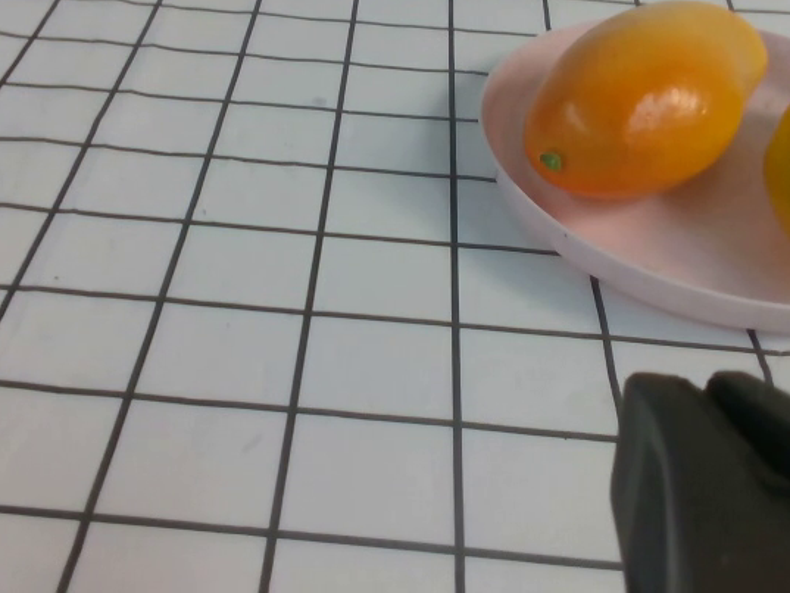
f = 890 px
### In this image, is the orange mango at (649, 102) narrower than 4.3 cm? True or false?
false

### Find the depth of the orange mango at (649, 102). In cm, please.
29.4

